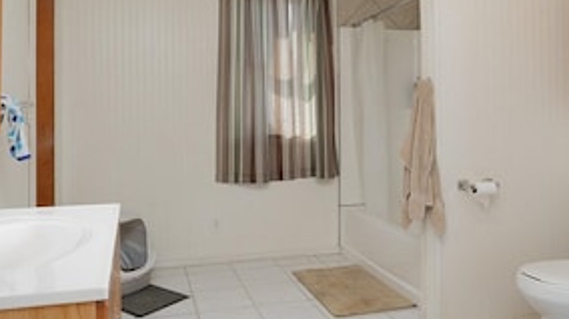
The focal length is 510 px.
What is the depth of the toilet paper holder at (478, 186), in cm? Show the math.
Opposite edges: (457, 187), (499, 187)
True size ≈ 21.0 cm
Size in the image = 499 - 457 = 42 px
Distance = focal length * true size / size in the image = 510 * 21.0 / 42 = 255.0 cm
